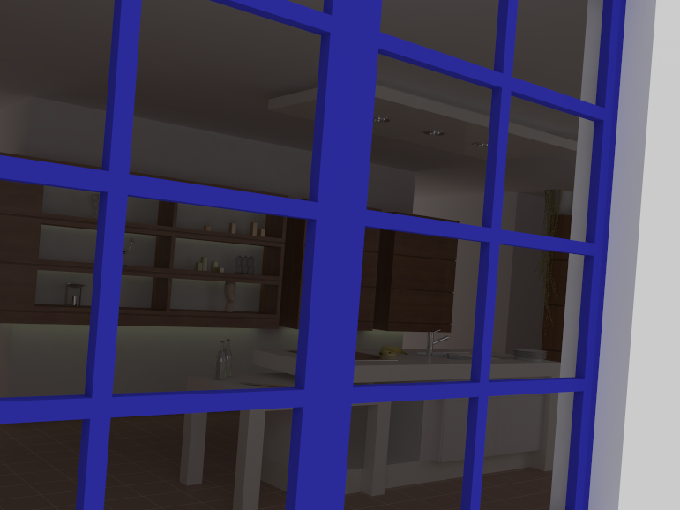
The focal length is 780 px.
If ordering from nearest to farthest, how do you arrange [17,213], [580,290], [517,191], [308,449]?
[308,449], [580,290], [17,213], [517,191]

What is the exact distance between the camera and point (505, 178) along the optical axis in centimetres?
842

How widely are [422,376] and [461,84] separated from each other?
1.80 meters

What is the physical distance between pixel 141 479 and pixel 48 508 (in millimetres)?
731

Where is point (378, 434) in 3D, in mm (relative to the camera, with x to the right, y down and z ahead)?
(236, 1088, 4710)

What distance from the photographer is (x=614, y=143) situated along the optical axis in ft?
6.44

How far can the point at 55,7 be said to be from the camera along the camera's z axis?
384 cm

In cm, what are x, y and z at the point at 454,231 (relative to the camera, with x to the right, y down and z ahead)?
(24, -5, 162)

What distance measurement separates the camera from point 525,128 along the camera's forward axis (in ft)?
17.5

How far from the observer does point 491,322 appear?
1701mm

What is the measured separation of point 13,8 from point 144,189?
3.20m

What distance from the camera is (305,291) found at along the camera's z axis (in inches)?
55.8

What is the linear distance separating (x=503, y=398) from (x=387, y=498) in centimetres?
121

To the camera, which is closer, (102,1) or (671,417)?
(671,417)

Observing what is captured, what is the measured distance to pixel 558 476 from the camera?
202cm

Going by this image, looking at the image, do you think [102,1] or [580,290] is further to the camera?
[102,1]

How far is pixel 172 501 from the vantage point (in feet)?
14.2

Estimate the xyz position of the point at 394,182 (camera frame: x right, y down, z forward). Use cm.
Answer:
(58, -77, 830)

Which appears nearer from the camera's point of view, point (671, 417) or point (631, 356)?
point (631, 356)

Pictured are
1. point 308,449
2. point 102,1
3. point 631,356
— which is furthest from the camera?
point 102,1

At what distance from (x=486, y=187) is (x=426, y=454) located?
3693mm

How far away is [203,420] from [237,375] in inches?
14.0

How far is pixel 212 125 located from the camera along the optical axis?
668 cm
